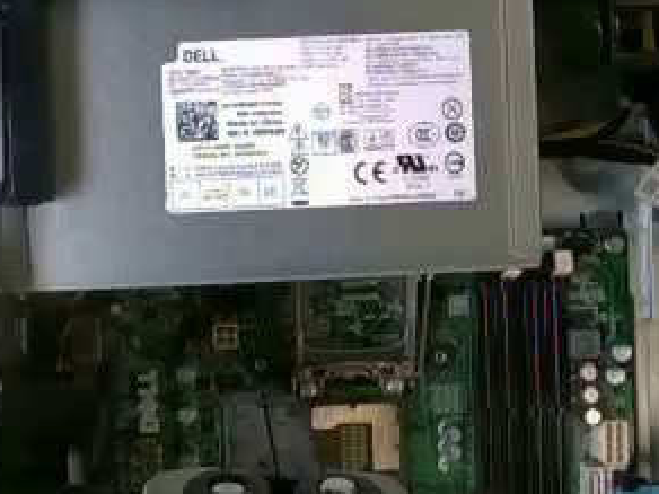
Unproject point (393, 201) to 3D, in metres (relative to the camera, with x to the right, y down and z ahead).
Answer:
(0.016, -0.012, 0.228)

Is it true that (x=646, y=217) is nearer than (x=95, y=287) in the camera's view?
No

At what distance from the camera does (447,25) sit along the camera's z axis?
8.84 inches

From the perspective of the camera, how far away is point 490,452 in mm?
389

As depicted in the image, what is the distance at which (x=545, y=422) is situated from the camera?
38.9 cm

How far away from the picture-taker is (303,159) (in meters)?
0.22

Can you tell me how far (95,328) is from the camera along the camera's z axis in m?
0.34

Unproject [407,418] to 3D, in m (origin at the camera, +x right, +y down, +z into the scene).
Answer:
(0.031, 0.070, 0.385)

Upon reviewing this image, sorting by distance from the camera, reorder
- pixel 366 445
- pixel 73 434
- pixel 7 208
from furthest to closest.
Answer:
pixel 366 445
pixel 73 434
pixel 7 208

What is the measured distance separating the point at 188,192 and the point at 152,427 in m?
0.18

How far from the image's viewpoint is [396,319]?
14.88 inches

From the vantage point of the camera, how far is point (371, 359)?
378 millimetres

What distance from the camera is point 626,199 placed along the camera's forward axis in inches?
15.71

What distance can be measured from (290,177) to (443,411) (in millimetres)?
193

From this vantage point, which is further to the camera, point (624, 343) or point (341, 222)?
point (624, 343)

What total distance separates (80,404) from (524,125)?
141 mm

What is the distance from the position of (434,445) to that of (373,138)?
19.9cm

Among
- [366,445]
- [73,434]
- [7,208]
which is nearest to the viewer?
[7,208]

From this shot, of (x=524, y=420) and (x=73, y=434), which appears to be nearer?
(x=73, y=434)

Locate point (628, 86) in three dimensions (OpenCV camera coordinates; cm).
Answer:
(11.6, -6.4, 36.4)

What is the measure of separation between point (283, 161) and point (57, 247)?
6.0 centimetres

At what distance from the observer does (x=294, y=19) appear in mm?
219

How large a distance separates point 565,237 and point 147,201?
220 millimetres
